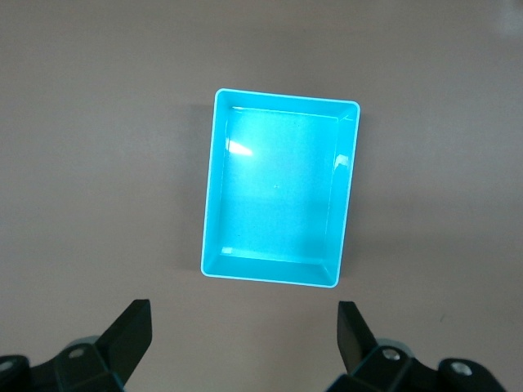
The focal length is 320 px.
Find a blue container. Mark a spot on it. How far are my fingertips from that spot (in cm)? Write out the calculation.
Where the fingertips would meet: pixel (244, 319), depth ≈ 16.4 cm
Blue container: pixel (282, 149), depth ≈ 63.0 cm
Forward = object depth − fingertip depth = 63.0 − 16.4 = 46.6 cm
Right of the fingertips ≈ 4.7 cm
Down from the fingertips ≈ -16.3 cm
Straight-line distance = √(forward² + right² + down²) = √(46.6² + 4.7² + (-16.3)²) = 49.6 cm
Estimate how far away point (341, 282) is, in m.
0.659
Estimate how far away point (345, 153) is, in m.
0.574
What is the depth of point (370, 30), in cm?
60.8
